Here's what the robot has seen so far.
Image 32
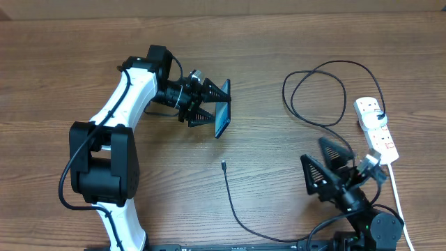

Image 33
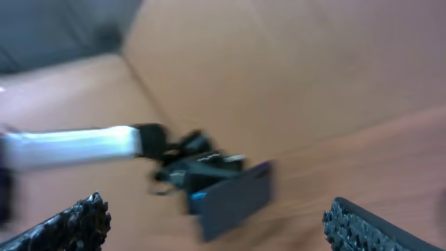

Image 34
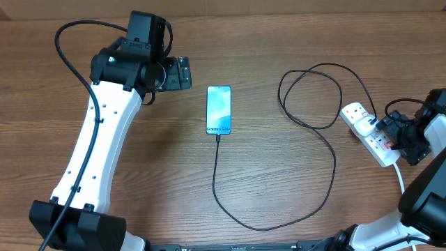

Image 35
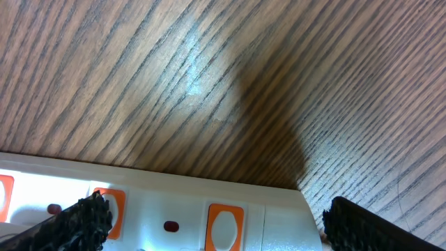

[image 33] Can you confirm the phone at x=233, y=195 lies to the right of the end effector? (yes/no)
Yes.
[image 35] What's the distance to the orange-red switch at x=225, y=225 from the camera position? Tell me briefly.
The distance from the camera to the orange-red switch at x=225, y=225 is 98 millimeters.
